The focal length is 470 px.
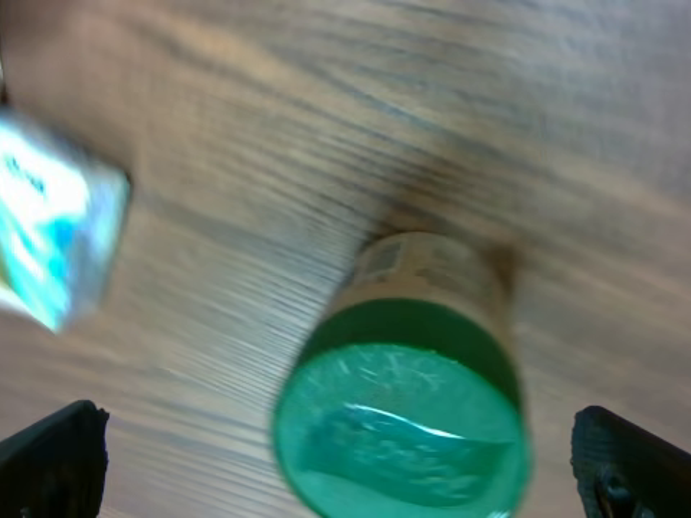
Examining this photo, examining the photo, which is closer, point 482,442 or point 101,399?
point 482,442

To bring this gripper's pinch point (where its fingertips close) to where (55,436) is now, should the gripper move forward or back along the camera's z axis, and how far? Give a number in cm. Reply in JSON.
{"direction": "back", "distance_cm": 1.9}

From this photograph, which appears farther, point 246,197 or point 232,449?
point 232,449

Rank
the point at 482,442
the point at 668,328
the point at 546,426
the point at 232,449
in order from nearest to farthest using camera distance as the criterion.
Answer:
the point at 482,442 → the point at 668,328 → the point at 546,426 → the point at 232,449

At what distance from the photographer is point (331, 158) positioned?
0.585 ft

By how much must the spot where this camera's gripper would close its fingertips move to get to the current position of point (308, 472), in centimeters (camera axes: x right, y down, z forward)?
(-1.0, 1.8, 2.0)

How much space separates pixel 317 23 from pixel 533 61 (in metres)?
0.074

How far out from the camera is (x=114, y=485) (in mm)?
282

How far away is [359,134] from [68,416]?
12.9 cm

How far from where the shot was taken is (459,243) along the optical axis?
0.178 meters

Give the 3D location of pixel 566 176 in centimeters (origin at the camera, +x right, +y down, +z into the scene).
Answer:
(7.7, -2.9, 16.1)

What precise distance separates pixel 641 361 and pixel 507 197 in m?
0.085

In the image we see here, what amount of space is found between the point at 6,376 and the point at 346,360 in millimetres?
258

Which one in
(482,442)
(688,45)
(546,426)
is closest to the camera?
(482,442)

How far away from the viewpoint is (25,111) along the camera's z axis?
0.202 meters

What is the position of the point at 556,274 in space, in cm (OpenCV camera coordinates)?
(7.9, 0.6, 17.5)

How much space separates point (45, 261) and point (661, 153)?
23.3 centimetres

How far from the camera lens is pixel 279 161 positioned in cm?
18.4

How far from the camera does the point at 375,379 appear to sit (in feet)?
0.347

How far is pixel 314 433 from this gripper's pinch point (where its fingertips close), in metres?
0.020

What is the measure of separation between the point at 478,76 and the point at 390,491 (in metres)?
0.130

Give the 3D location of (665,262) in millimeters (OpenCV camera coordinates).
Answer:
(114, 1, 164)

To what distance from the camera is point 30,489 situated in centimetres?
6.9

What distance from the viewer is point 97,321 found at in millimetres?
237

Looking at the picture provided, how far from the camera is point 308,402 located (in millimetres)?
110

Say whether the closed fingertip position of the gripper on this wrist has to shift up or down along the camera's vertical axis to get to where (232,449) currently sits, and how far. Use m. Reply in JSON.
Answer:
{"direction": "down", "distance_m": 0.067}
